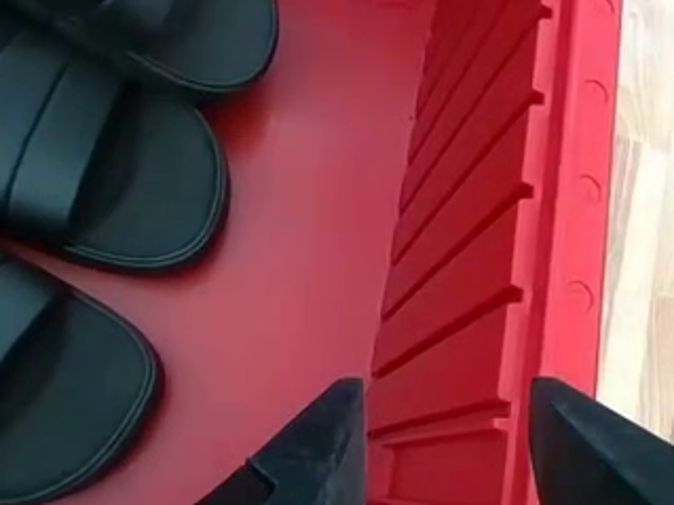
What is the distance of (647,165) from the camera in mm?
445

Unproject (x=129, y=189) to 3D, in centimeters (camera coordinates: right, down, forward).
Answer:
(-10.3, -3.1, 35.2)

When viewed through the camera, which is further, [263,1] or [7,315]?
[263,1]

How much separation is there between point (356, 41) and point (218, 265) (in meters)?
0.17

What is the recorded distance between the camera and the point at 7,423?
0.31 m

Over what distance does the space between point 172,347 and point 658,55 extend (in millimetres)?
384

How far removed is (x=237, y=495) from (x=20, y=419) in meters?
0.28

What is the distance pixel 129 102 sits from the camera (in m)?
0.36

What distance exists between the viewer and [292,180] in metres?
0.40

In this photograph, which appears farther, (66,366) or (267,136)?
(267,136)

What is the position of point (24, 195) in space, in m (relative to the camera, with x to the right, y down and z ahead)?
(-0.139, -0.025, 0.316)

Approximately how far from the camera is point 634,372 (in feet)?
1.30

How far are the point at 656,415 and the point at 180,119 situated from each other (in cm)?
31.9

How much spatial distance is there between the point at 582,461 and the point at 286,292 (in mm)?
304

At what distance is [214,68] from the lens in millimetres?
345

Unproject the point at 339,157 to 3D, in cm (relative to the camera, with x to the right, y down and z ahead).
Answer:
(0.2, -5.6, 41.0)

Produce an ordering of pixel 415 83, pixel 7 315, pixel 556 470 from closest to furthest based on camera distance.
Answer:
pixel 556 470 → pixel 7 315 → pixel 415 83

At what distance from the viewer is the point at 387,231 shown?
0.40m

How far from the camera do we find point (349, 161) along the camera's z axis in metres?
0.41

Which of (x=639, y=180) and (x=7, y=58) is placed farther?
(x=639, y=180)

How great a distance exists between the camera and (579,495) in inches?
3.23

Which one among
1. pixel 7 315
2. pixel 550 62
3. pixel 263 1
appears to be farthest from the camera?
pixel 263 1
